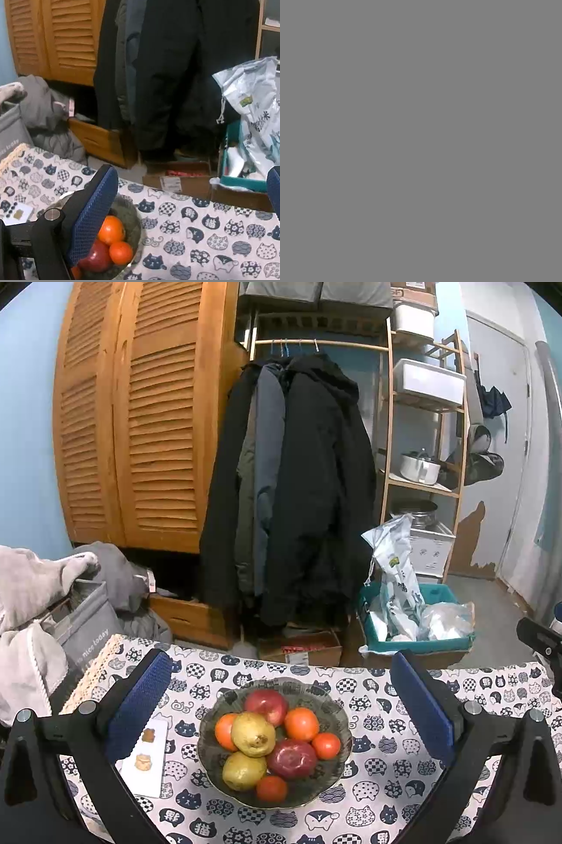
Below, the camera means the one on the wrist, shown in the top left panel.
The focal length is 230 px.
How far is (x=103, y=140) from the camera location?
106.6cm

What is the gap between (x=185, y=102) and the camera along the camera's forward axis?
2.395 ft

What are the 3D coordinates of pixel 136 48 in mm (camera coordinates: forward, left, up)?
(629, 17, 262)

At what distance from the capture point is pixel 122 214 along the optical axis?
0.51 meters

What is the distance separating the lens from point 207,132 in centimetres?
73.0

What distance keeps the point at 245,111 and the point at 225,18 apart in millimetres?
283

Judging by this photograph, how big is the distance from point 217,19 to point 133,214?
55.1 cm

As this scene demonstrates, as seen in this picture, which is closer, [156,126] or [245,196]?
[245,196]

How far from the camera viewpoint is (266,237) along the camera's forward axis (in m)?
0.39

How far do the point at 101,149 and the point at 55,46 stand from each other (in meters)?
0.53

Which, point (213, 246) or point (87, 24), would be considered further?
point (87, 24)

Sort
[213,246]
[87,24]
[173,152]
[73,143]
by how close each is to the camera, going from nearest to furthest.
[213,246], [87,24], [173,152], [73,143]

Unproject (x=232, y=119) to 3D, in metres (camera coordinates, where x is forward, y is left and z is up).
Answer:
(0.715, -0.307, 0.064)

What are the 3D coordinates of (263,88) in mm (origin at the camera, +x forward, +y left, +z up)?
(586, -358, 148)

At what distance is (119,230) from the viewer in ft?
1.38

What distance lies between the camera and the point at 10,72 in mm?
1187

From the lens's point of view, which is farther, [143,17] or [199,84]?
[199,84]

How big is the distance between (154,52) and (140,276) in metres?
0.54

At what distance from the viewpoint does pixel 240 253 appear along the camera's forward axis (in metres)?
0.38

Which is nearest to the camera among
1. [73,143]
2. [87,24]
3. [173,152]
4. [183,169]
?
[87,24]

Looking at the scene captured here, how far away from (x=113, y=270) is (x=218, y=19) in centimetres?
67.3

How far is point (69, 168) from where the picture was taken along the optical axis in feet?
2.05

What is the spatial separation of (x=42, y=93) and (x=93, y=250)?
77.1 cm
